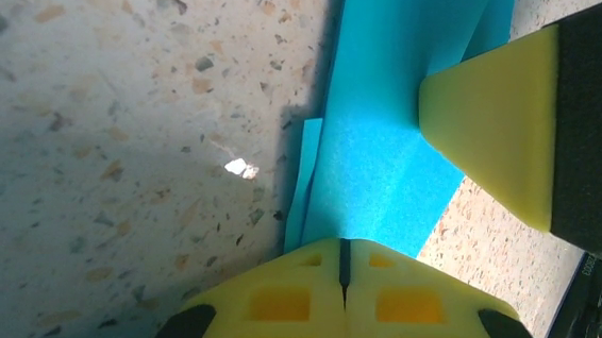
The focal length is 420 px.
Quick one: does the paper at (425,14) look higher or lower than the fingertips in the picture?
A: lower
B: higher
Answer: B
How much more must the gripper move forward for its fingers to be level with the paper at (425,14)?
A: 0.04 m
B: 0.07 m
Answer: A
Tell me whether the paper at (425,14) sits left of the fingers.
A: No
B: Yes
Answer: A
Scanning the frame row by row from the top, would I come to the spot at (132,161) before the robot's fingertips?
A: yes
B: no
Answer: A
